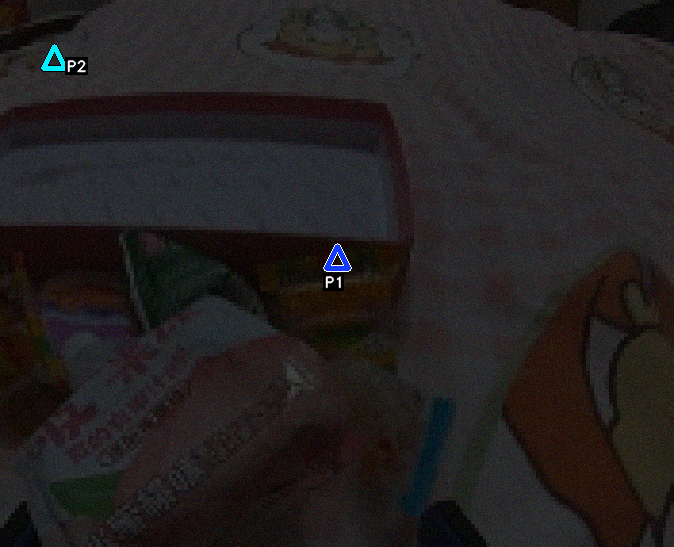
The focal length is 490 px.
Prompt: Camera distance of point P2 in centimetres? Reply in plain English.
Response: The photo places point P2 at a depth of 63.9 centimeters.

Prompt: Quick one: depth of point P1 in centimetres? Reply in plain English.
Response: Point P1 has a depth from the camera of 17.3 centimeters.

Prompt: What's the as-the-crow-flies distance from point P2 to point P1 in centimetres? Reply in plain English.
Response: In the real scene, point P2 and point P1 are separated by 72.5 centimeters, point to point.

